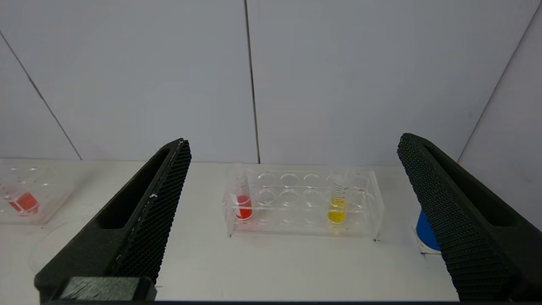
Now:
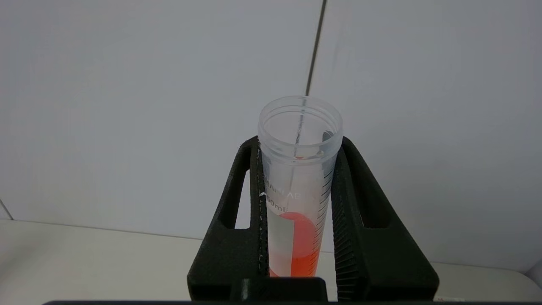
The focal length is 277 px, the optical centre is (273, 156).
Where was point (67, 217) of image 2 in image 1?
[112, 154]
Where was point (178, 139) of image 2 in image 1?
[172, 86]
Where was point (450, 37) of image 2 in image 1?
out of view
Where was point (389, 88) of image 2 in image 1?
[299, 29]
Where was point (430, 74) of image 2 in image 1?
[323, 15]
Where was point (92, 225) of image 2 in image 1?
[129, 159]
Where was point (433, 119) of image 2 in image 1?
[337, 48]
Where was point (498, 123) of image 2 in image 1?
[384, 45]
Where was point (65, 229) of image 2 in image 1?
[112, 163]
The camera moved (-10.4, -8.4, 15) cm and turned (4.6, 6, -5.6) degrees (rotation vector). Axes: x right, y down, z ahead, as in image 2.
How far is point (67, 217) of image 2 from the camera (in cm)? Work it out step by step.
In image 1: (112, 154)
Lens distortion: small
With the camera's turn undone = (112, 154) rotated by (-4.6, -6, 5.6) degrees = (70, 159)
Shift in y = 159 − 217 = -58 px
Pixels from centre = 159 − 156 = 3 px
Depth = (focal length × move down − pixels from centre × move ahead) ÷ shift = (277 × (-8.4) − 3 × 15) ÷ (-58) = (-2326.8 − 45) ÷ (-58) = -2371.8 ÷ (-58) = 40.9 cm
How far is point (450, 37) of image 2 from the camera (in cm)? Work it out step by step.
In image 1: out of view, so can't triangulate
Depth by eye ≈ 24.8 cm
